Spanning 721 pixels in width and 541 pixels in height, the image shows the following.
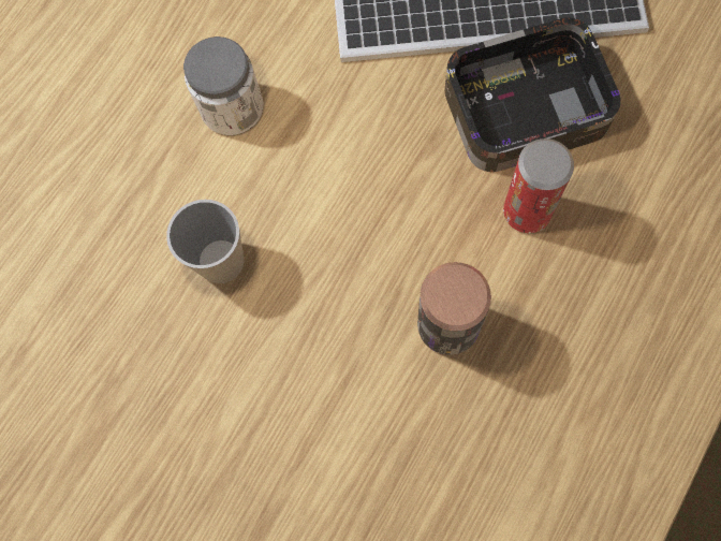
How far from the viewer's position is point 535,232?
3.111 feet

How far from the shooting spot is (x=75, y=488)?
0.89 meters

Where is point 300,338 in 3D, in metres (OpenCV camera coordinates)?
(-0.063, 0.072, 0.929)

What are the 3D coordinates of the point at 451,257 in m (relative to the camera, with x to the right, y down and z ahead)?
(0.098, -0.015, 0.948)

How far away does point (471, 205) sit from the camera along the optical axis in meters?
0.96

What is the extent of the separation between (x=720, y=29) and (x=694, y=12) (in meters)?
0.04

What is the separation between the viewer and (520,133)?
3.227ft

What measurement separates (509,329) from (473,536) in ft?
0.70

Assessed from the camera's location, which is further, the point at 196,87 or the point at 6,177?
the point at 6,177

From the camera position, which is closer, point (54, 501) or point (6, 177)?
point (54, 501)

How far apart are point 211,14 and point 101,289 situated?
0.35m

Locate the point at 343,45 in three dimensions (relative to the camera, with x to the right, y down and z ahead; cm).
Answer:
(-1.9, -25.8, 101.2)

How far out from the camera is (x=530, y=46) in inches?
39.07

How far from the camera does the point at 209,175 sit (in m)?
0.99

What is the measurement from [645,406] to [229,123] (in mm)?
534

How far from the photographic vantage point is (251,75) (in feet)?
3.05

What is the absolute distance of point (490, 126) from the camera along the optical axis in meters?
0.99

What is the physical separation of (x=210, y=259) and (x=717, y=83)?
0.61 meters

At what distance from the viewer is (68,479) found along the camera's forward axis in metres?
0.90

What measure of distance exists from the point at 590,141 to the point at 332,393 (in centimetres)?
39.9
